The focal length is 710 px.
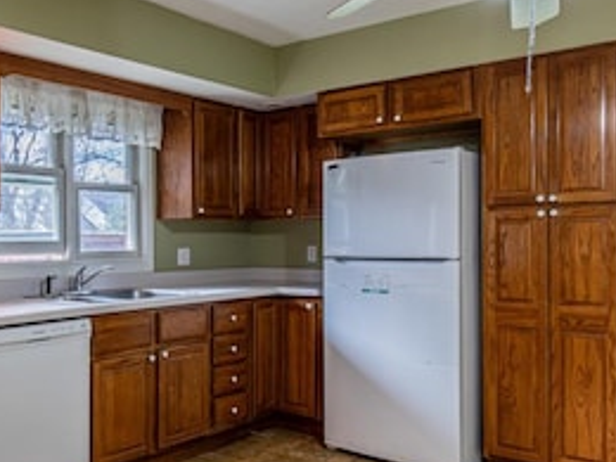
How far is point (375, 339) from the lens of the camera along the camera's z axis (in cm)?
411

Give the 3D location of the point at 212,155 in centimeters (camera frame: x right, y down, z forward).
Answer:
(-64, -49, 465)

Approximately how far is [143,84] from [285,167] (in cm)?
131

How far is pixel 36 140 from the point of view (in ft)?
12.4

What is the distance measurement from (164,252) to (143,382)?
3.92 ft

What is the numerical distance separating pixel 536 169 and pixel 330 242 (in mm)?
1105

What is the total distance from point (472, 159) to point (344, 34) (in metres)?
1.07

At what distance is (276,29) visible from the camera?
4280 mm

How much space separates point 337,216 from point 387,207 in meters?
0.31

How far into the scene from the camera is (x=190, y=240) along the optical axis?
4820 millimetres

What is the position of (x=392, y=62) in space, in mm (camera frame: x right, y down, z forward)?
(430, -943, 4258)

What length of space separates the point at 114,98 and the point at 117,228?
82 cm

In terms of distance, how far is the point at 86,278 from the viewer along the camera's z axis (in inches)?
154

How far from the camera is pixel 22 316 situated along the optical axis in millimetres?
2919

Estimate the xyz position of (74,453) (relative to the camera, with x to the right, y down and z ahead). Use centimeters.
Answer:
(-108, 104, 317)

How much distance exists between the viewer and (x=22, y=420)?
292cm

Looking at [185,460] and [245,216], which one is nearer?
[185,460]

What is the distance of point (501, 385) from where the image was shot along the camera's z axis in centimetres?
400

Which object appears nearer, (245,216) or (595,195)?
(595,195)

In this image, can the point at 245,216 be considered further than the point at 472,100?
Yes

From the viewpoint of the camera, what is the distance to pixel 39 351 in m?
2.99
